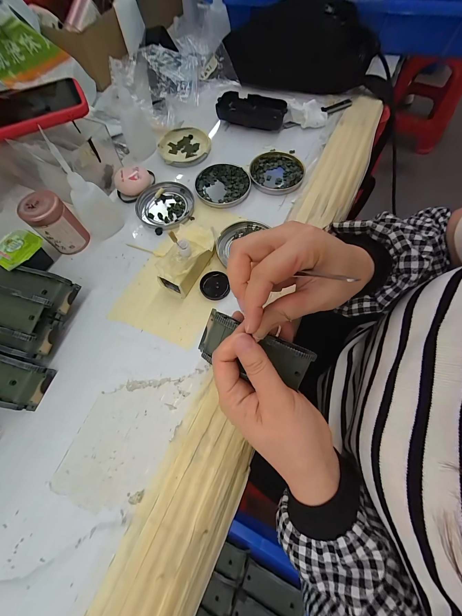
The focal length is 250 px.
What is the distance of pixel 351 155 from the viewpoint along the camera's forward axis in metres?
0.364

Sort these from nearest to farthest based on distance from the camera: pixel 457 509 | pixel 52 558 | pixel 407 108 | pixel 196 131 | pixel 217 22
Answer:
pixel 457 509 → pixel 52 558 → pixel 196 131 → pixel 217 22 → pixel 407 108

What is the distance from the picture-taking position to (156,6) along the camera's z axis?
525mm

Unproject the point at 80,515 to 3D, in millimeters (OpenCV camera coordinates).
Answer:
(-132, 183, 216)

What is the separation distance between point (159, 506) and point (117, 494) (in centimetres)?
4.4

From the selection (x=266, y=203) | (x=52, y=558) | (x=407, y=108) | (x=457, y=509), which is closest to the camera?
(x=457, y=509)

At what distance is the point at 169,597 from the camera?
0.190m

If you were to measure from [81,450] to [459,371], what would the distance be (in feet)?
1.046

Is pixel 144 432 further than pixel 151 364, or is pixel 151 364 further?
pixel 151 364

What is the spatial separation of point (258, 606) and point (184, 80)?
0.839 meters

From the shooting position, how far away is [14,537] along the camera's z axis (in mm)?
212

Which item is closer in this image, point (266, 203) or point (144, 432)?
point (144, 432)

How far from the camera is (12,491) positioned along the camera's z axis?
0.225 meters

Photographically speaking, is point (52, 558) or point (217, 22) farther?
point (217, 22)

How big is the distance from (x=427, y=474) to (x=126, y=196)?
0.425 metres

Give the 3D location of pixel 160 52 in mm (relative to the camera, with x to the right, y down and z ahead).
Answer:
(-123, -448, 430)

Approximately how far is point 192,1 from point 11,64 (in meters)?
0.480

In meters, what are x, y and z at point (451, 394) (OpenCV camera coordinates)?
(0.145, 0.057, 0.162)

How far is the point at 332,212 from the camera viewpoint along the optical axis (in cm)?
33.5

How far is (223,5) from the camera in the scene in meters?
0.449

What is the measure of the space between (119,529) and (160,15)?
2.936 feet

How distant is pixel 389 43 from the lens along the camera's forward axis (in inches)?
17.89

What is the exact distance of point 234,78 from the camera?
0.446 metres
